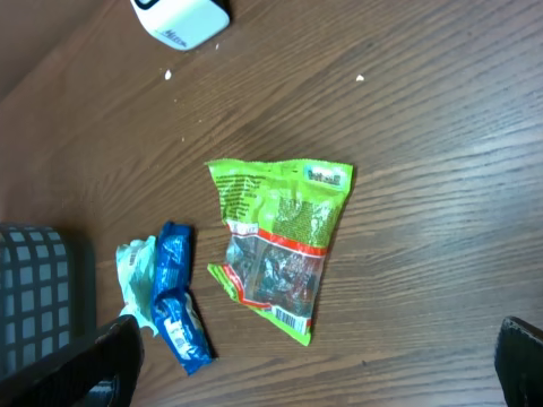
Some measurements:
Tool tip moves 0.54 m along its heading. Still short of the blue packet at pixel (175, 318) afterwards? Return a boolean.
False

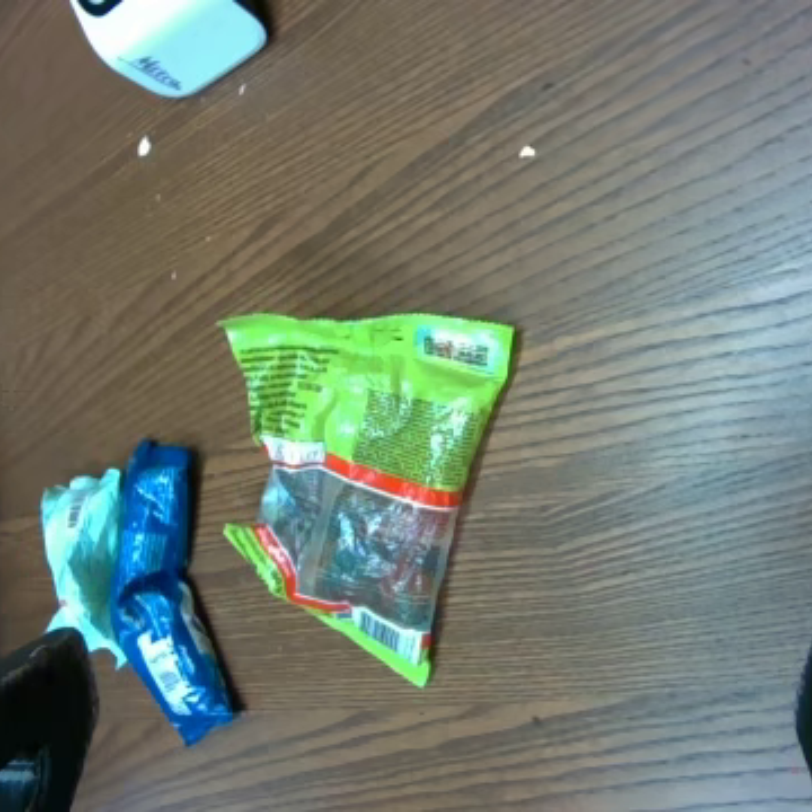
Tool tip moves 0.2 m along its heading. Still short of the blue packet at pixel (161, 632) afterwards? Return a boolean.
True

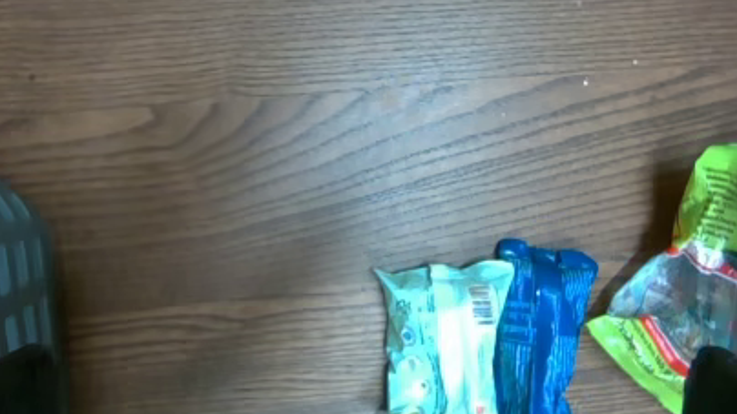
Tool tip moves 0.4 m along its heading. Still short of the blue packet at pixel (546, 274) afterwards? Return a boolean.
False

